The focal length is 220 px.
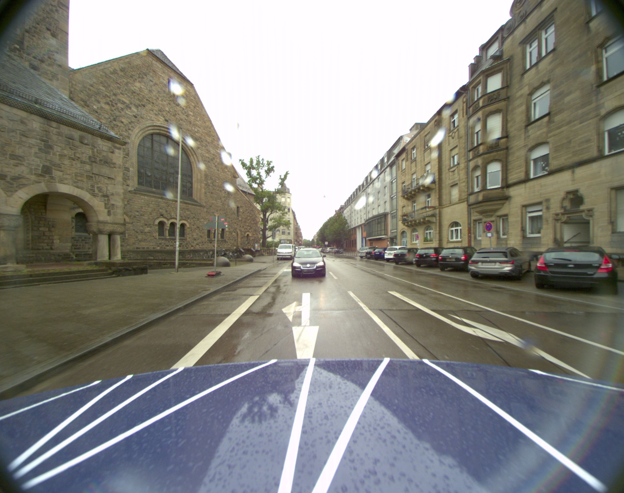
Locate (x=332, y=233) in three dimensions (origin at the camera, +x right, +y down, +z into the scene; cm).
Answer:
(619, -512, 7111)

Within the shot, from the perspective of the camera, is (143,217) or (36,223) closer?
(36,223)

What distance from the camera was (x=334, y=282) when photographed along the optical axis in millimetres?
9769

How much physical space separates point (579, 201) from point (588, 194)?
203 centimetres

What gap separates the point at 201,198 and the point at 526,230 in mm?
28166

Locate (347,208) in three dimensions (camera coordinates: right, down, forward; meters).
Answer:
(12.15, -14.60, 78.72)

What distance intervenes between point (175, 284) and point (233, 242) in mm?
19730

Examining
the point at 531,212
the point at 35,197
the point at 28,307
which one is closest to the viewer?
the point at 28,307

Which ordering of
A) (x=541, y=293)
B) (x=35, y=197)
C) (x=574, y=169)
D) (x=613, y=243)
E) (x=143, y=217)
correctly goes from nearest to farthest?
(x=541, y=293)
(x=35, y=197)
(x=613, y=243)
(x=574, y=169)
(x=143, y=217)

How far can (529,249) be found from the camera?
14169 mm

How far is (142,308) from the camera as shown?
220 inches

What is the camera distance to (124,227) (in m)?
11.2

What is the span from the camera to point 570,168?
11887 mm

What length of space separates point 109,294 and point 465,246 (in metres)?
24.2

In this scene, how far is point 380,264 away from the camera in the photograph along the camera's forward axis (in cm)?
2026

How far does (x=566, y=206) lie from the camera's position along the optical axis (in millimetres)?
12287

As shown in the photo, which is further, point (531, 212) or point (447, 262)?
point (531, 212)

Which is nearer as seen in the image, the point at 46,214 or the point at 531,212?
the point at 46,214

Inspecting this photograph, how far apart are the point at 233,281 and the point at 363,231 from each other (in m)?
48.6

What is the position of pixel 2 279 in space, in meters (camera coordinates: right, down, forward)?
(-10.83, 1.07, 7.64)

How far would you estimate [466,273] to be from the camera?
12772 mm

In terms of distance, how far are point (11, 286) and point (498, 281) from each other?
18.6 meters

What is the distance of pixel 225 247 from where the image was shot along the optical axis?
2676 centimetres
